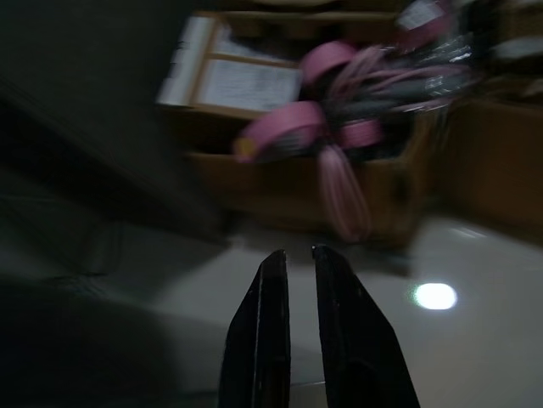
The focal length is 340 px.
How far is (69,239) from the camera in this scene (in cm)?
83.3

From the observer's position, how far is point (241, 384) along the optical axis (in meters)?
0.067

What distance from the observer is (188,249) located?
2.838 feet

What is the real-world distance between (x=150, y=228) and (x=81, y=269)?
0.197m

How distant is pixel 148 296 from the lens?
828 mm

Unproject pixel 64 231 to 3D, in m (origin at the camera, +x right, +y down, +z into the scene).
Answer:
(-0.499, 0.077, 0.825)

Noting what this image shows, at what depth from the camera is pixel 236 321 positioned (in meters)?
0.079

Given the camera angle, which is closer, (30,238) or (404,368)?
(404,368)

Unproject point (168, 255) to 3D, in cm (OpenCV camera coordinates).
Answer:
(-26.0, 14.0, 86.8)

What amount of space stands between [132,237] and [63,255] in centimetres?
16.2

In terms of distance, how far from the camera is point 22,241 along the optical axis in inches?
31.49

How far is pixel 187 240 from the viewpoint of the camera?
87.5cm

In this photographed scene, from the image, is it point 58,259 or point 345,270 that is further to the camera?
point 58,259

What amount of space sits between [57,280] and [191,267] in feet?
1.071

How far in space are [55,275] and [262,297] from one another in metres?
0.932

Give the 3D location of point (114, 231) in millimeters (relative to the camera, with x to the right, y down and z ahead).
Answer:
(-409, 83, 896)

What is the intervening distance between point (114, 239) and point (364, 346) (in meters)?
0.930

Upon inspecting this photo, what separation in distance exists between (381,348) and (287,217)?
2.149 ft

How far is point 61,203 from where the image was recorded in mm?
809

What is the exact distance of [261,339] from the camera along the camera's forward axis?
0.072 m
